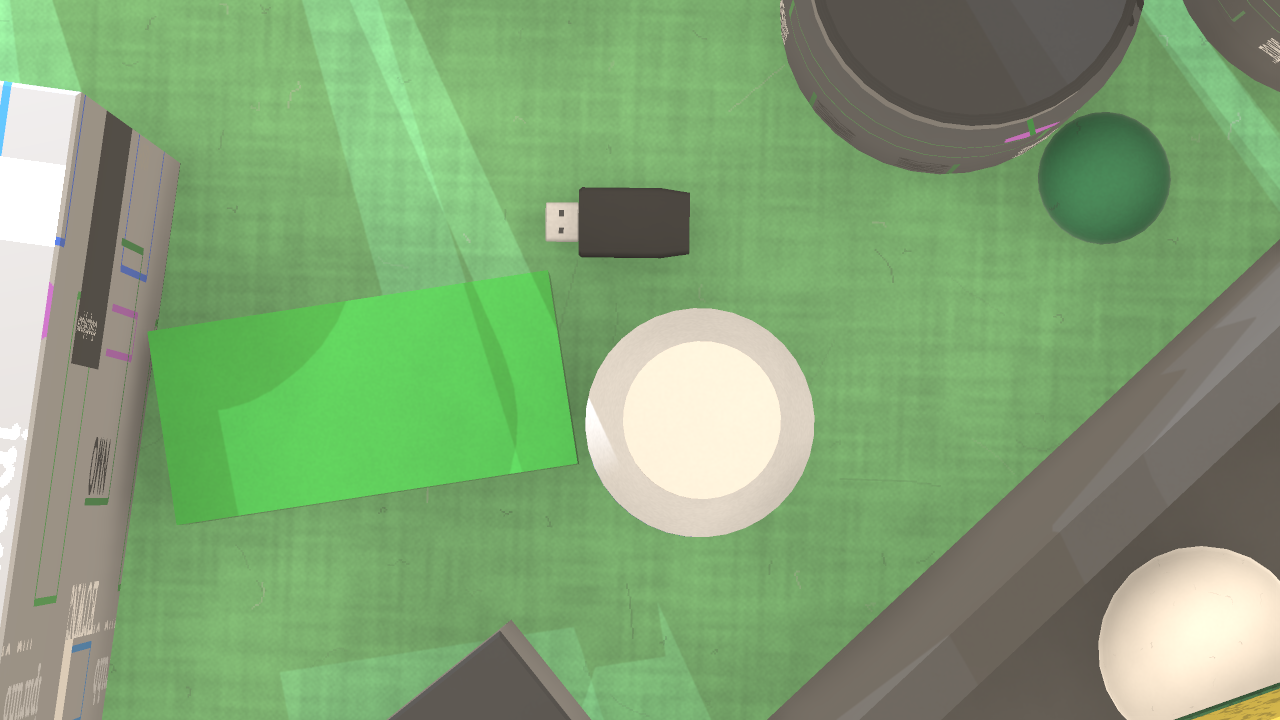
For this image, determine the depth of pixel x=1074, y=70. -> 979 mm
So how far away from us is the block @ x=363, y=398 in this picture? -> 1060 mm
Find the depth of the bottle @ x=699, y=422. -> 977 mm
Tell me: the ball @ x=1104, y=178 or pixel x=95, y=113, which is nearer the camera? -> pixel x=95, y=113
